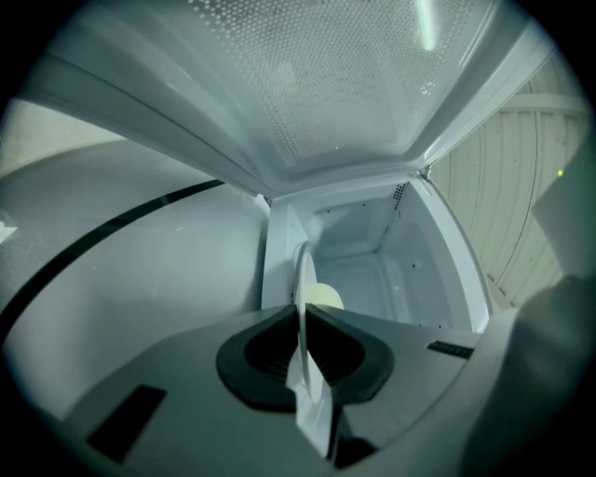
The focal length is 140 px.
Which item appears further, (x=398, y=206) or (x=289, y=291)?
(x=398, y=206)

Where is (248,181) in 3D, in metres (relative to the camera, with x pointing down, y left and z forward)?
(-0.061, 0.055, 0.143)

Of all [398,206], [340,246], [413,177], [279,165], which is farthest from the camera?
[340,246]

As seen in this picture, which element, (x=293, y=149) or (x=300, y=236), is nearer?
(x=293, y=149)

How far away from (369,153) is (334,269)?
12.08 inches

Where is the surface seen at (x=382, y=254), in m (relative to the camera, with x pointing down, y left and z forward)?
(0.048, -0.220, 0.340)

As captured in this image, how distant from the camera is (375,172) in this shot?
0.157 meters

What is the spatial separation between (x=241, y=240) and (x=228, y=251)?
2.6cm

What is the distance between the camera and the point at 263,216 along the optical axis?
21.8 cm

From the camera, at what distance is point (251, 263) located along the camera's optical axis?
17.0cm

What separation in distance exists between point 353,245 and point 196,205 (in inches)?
13.77

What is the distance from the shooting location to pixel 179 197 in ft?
0.287

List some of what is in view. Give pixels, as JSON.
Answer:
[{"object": "plate", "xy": [303, 271]}]

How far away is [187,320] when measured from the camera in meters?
0.075

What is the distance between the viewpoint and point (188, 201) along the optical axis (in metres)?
0.096

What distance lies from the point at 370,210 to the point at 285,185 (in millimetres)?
163

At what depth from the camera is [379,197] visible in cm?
18.9

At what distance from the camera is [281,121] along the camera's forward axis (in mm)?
84
